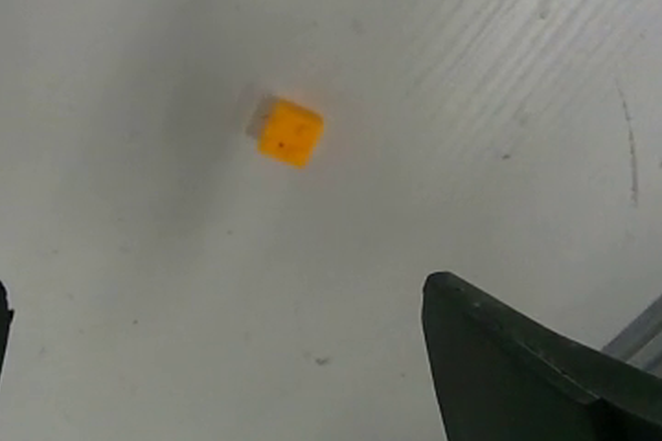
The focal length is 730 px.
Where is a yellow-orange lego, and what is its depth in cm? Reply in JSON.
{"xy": [291, 135], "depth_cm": 22.7}
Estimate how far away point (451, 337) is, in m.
0.129
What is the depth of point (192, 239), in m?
0.256
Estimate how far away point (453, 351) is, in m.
0.127
